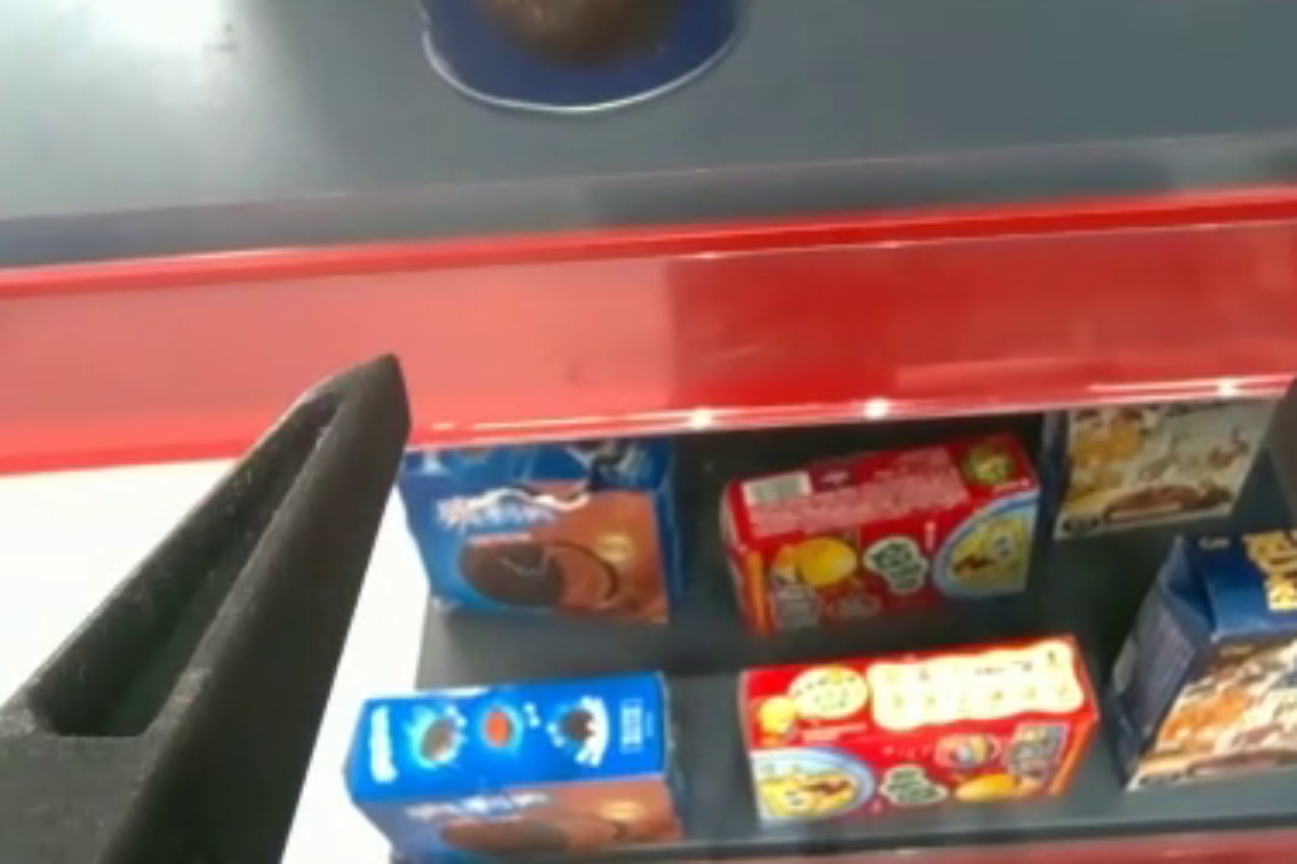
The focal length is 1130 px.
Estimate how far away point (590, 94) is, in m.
0.22
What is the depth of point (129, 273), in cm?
21.0
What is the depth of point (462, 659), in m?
0.60
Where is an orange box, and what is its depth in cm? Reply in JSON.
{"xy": [937, 728], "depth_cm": 48.5}
